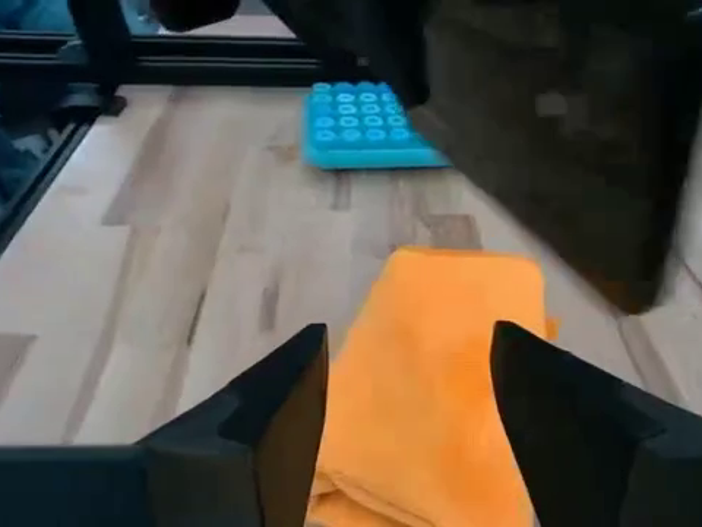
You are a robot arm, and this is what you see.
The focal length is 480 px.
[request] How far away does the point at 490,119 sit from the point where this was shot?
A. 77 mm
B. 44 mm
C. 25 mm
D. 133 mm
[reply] D
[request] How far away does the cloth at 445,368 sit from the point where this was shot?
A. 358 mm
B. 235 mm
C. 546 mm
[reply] B
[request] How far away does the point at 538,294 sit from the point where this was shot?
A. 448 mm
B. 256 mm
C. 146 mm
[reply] B
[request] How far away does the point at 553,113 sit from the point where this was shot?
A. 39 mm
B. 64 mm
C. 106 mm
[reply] C
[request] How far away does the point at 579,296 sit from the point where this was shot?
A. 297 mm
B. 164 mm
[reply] A
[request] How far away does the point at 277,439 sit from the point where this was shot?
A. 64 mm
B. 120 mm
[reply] A
